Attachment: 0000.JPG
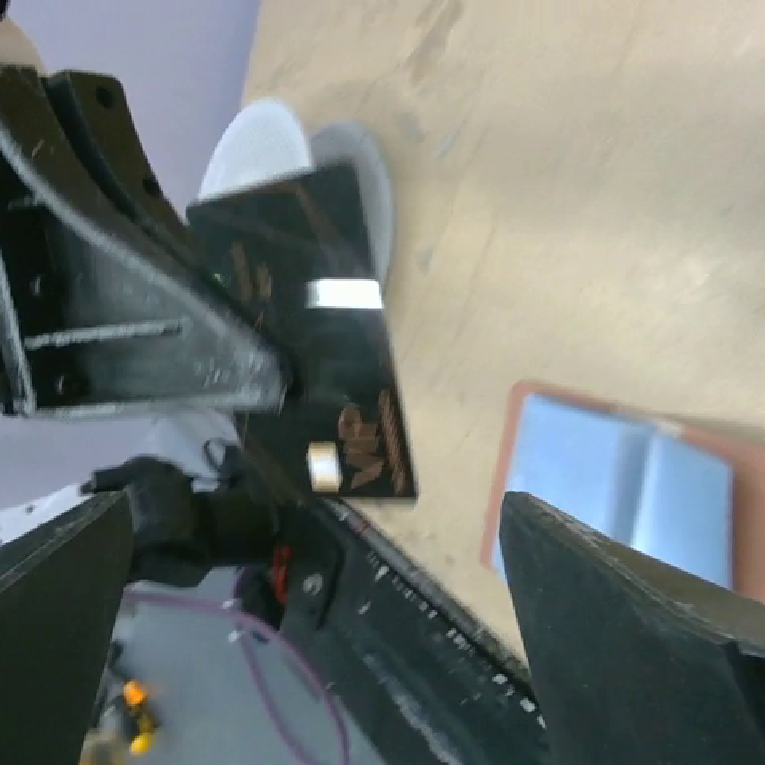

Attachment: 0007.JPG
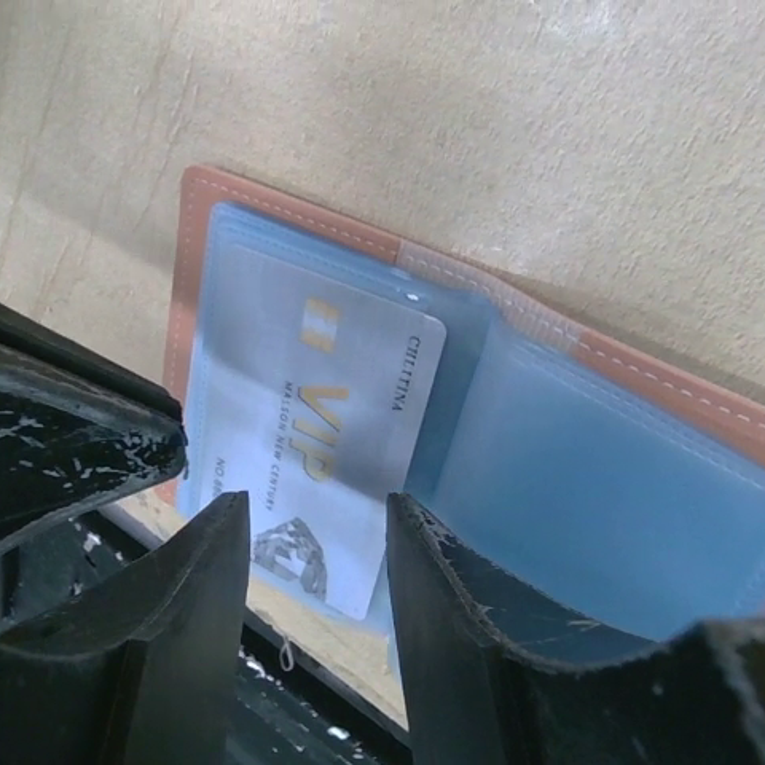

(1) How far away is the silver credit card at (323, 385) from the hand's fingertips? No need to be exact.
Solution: ~0.03 m
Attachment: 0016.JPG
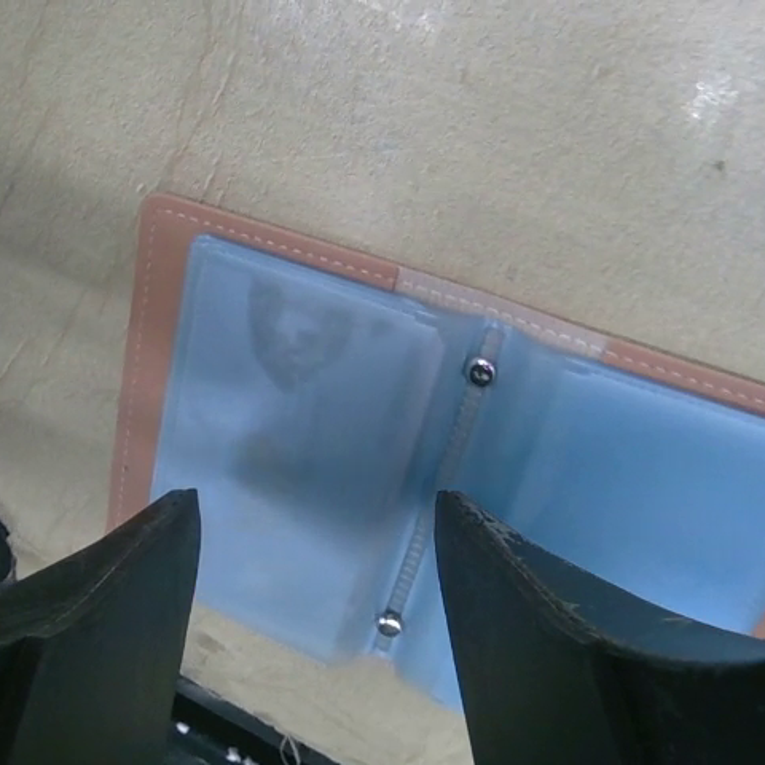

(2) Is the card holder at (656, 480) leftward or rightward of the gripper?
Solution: Right
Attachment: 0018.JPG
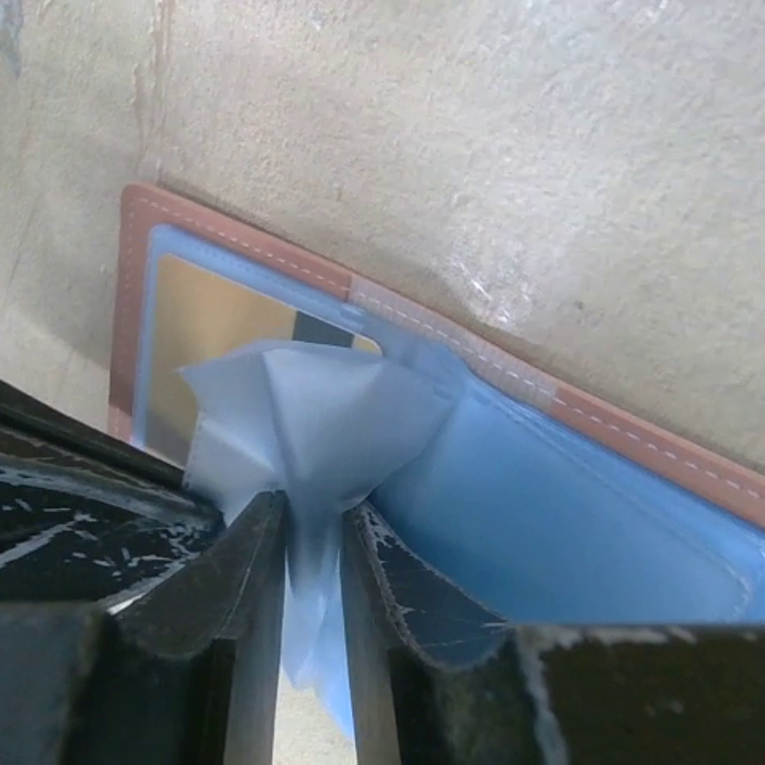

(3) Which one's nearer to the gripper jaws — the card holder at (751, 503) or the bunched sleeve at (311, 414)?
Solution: The bunched sleeve
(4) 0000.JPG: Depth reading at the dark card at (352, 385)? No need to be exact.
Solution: ~0.18 m
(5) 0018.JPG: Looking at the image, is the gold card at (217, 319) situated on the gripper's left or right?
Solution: Left
